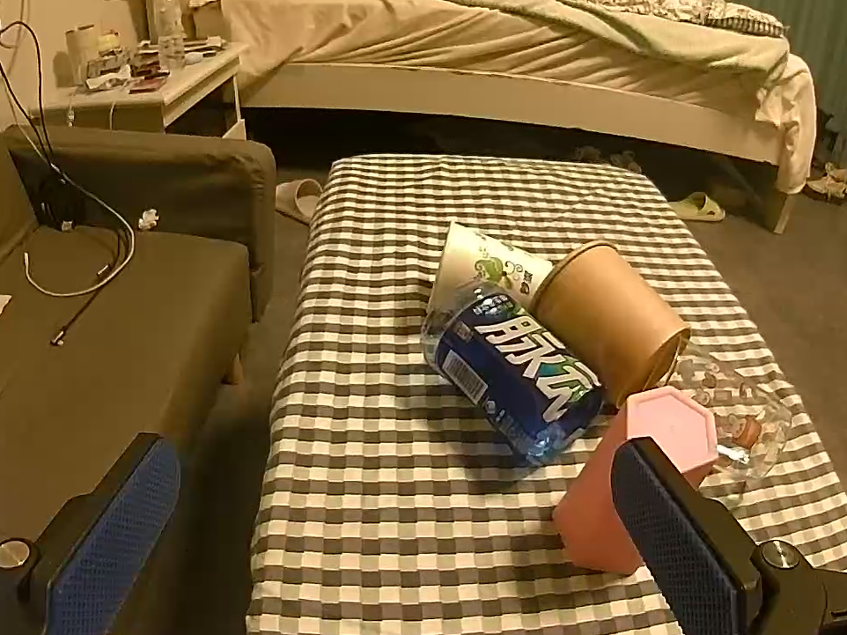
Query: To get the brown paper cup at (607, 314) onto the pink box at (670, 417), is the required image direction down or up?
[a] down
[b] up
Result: [a] down
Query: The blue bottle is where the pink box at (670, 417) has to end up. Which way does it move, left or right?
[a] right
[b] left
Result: [b] left
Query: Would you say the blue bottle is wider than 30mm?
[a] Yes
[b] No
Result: [a] Yes
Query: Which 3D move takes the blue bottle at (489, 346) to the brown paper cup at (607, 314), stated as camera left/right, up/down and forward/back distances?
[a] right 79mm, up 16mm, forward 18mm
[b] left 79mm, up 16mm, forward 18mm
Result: [a] right 79mm, up 16mm, forward 18mm
